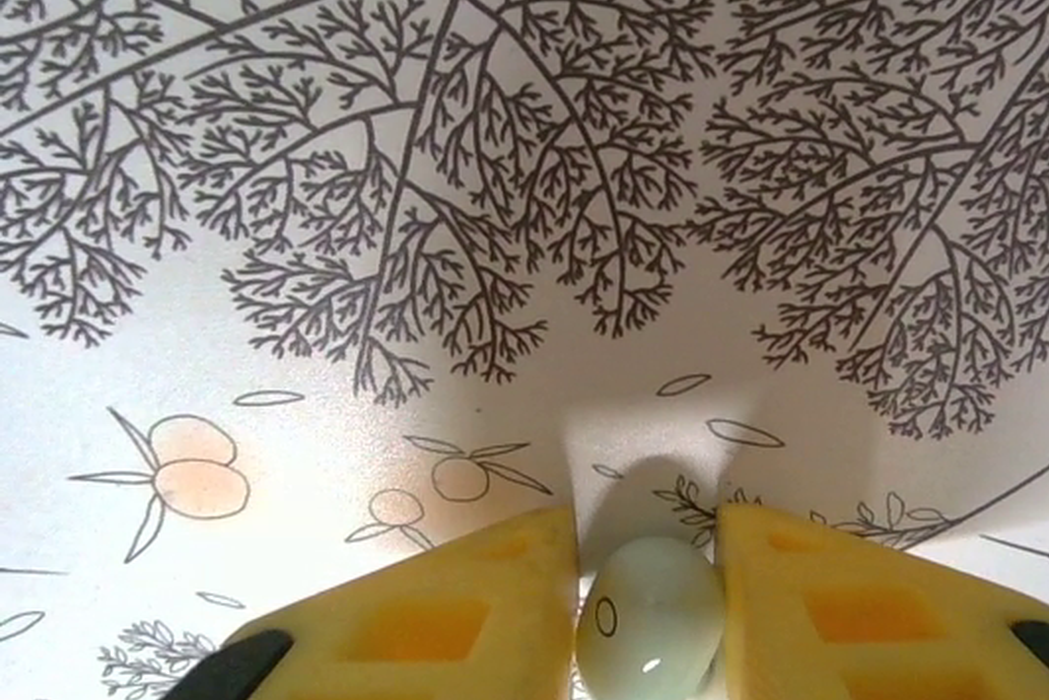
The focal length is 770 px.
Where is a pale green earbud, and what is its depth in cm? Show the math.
Pixel: (651, 624)
Endpoints: (587, 601), (712, 659)
Size in pixels = √((712 − 587)² + (659 − 601)²) = 138 px
Physical size ≈ 1.5 cm
Distance = focal length × physical size ÷ size in pixels = 770 × 1.5 ÷ 138 = 8.4 cm
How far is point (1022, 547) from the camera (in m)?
0.09
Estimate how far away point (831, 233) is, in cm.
7.7
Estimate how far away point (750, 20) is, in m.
0.07
